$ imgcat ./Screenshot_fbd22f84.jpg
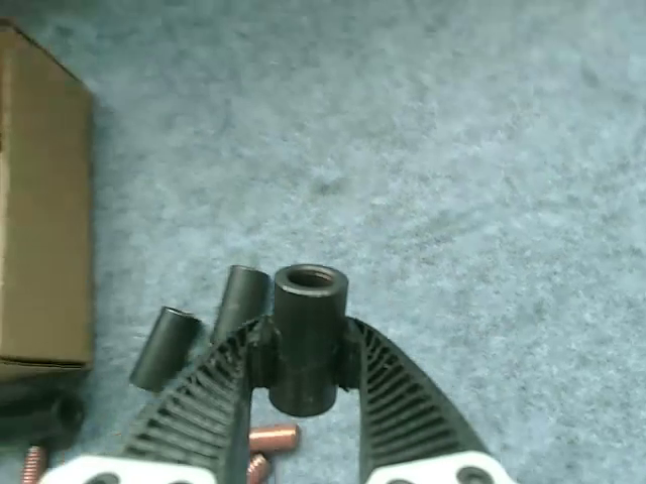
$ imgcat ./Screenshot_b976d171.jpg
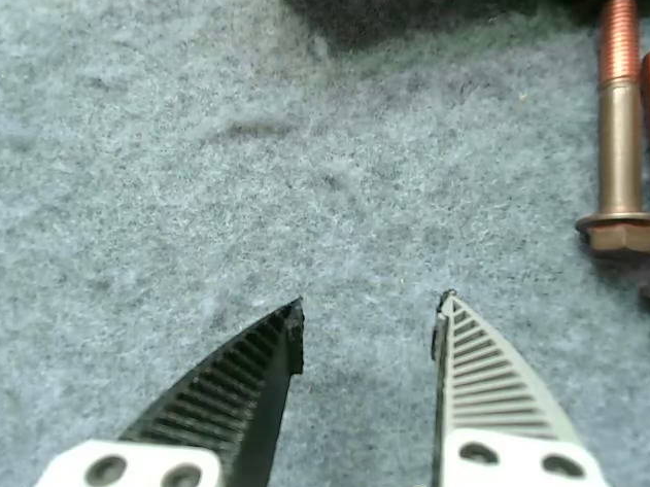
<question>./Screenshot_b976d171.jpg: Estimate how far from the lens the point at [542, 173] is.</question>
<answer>13.5 centimetres.</answer>
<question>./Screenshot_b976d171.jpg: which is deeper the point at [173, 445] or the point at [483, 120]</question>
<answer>The point at [483, 120] is the farther one.</answer>
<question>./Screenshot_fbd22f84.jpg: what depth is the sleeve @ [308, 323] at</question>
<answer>10.5 centimetres, roughly.</answer>
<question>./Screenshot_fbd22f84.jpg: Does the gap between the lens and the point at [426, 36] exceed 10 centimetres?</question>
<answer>Yes.</answer>
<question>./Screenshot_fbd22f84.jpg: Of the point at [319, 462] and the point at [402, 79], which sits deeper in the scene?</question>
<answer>The point at [402, 79], by depth.</answer>
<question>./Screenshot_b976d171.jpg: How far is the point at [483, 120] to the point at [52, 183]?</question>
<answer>Roughly 14.2 centimetres.</answer>
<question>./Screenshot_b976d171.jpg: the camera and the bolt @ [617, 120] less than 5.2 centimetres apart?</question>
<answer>No.</answer>
